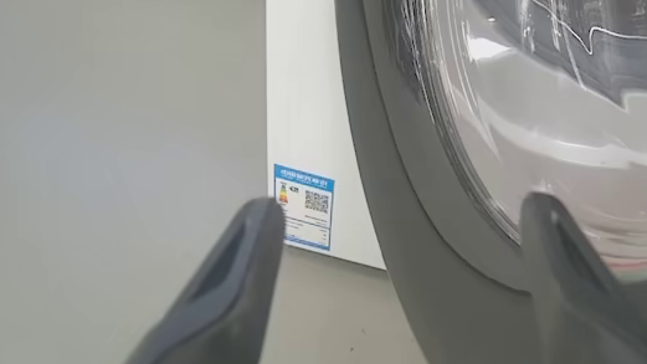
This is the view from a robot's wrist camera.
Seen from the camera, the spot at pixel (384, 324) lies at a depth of 60.0cm.
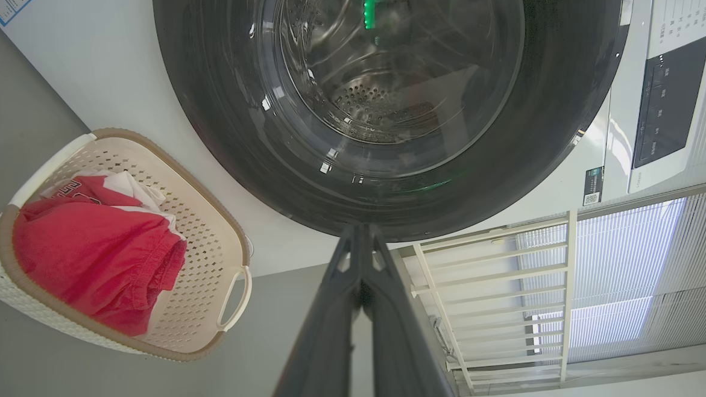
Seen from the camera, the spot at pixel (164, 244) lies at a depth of 35.2cm.
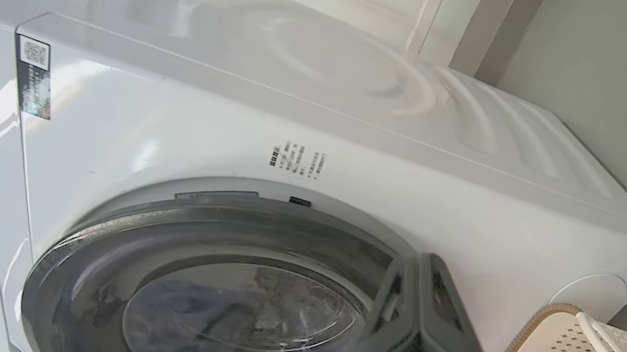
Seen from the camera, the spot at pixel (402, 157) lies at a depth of 38.7cm.
